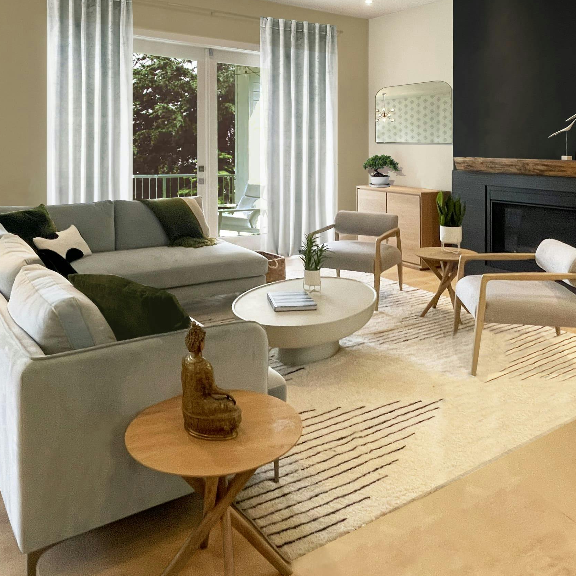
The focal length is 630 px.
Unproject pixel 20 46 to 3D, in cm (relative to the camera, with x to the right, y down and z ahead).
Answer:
(-210, -191, 509)

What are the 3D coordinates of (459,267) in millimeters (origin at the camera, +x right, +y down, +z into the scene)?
(1046, -124, 3823)

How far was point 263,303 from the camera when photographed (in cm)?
358

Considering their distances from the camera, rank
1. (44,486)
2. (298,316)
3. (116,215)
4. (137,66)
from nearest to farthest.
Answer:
(44,486), (298,316), (116,215), (137,66)

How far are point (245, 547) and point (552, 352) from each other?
2.43m

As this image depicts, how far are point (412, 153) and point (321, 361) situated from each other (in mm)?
3703

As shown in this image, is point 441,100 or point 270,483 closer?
point 270,483

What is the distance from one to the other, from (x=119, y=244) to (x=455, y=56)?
3.42m

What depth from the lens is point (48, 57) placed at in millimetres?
5186

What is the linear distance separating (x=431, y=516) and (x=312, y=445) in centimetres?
63

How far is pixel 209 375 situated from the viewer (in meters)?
1.63

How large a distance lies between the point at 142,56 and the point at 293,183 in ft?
6.15

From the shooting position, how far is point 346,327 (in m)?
3.31

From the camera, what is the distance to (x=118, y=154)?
18.0ft

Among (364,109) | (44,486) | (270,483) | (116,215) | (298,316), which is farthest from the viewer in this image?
(364,109)

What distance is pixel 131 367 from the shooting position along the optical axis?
70.3 inches

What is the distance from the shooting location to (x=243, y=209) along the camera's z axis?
21.7 feet

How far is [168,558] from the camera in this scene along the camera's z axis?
75.9 inches

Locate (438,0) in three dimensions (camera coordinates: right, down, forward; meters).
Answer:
(1.45, -2.77, 6.00)

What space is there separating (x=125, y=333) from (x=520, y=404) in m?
1.94

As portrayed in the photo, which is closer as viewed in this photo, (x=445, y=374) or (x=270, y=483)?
(x=270, y=483)

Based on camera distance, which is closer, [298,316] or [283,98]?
[298,316]

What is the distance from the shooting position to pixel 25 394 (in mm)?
1638
